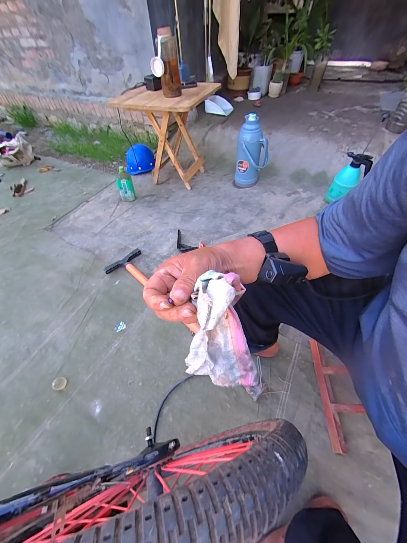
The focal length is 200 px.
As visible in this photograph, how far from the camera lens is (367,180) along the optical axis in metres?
0.225

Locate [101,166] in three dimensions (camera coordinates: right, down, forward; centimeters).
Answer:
(-87.4, -90.1, 171.6)

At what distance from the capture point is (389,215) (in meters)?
0.190

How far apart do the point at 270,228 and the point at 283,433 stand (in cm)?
104.3

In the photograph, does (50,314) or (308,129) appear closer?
(50,314)

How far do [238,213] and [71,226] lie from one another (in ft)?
3.386

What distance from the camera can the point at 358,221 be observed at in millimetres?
231

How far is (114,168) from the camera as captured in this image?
1696 millimetres

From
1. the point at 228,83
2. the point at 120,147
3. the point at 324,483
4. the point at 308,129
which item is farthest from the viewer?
the point at 228,83

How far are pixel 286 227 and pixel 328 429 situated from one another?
660 millimetres

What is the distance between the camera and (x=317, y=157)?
143.2 cm

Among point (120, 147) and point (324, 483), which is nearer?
point (324, 483)

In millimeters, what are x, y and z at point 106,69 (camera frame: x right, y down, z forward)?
(-806, -1676, 1659)

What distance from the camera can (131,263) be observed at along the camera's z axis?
100.7 centimetres

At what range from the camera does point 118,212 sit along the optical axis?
128.8 centimetres

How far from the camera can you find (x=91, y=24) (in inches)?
58.70

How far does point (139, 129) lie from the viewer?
195.5 centimetres

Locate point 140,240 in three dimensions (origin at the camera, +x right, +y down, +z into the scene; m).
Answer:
(-0.356, -0.173, 1.131)

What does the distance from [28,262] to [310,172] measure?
5.997 ft

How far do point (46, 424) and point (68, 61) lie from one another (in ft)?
8.922

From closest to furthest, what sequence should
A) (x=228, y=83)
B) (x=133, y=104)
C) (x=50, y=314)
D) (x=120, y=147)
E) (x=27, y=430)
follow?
(x=27, y=430), (x=50, y=314), (x=133, y=104), (x=120, y=147), (x=228, y=83)

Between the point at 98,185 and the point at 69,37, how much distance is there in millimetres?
1316

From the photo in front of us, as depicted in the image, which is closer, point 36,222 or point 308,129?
point 36,222
